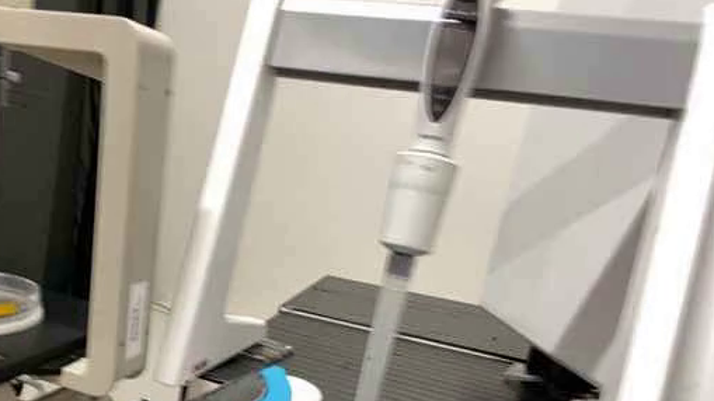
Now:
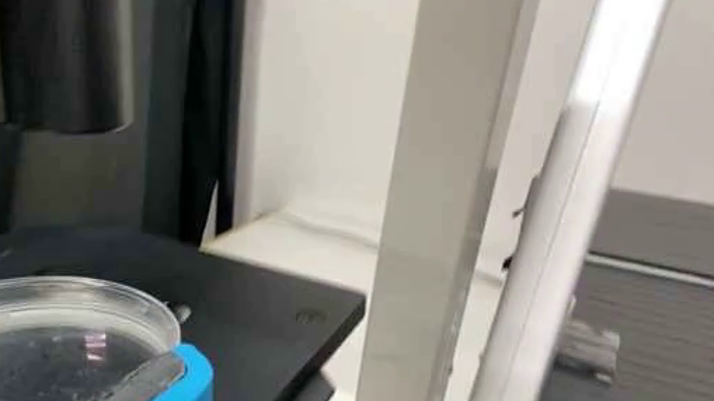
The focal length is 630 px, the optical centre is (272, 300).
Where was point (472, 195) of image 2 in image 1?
[116, 250]
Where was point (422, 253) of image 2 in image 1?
[102, 277]
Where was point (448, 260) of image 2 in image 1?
[111, 279]
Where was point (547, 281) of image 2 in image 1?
[182, 304]
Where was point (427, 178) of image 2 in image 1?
[99, 244]
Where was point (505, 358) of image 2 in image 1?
[166, 344]
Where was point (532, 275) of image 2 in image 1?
[176, 302]
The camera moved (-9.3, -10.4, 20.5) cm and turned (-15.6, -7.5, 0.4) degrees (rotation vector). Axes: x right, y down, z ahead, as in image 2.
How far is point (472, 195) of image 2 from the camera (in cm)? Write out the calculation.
Match in image 1: (116, 250)
Lens distortion: small
Corrected for the turn = (116, 250) rotated by (15.6, 7.5, -0.4) degrees = (194, 73)
Parallax in x = 194 - 472 = -278 px
Pixels from centre = 194 - 272 = -78 px
Depth = (focal length × move right - pixels from centre × move ahead) / parallax = (630 × (-9.3) - (-78) × 20.5) / (-278) = (-5859 - (-1599)) / (-278) = -4260 / (-278) = 15.3 cm
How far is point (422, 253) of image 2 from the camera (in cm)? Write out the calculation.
Match in image 1: (102, 277)
Lens distortion: small
Corrected for the turn = (102, 277) rotated by (15.6, 7.5, -0.4) degrees = (182, 103)
Parallax in x = 182 - 422 = -240 px
Pixels from centre = 182 - 272 = -90 px
Depth = (focal length × move right - pixels from centre × move ahead) / parallax = (630 × (-9.3) - (-90) × 20.5) / (-240) = (-5859 - (-1845)) / (-240) = -4014 / (-240) = 16.7 cm
